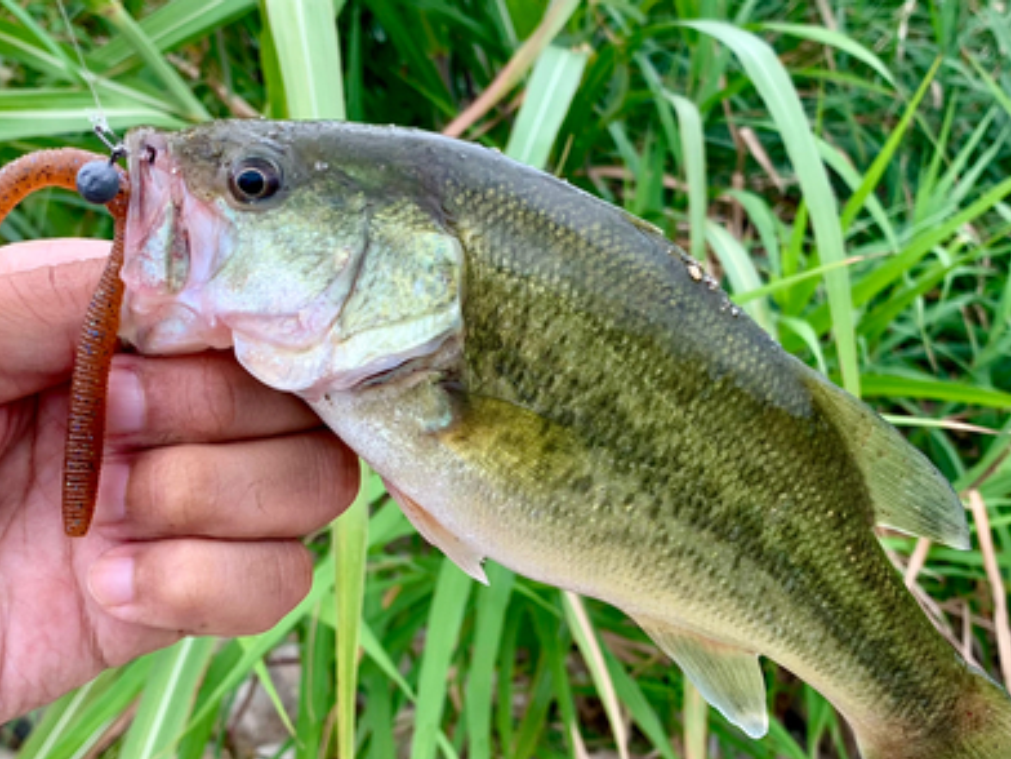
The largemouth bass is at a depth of 23.2 cm.
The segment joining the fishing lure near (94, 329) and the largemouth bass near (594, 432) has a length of 10.3 cm.
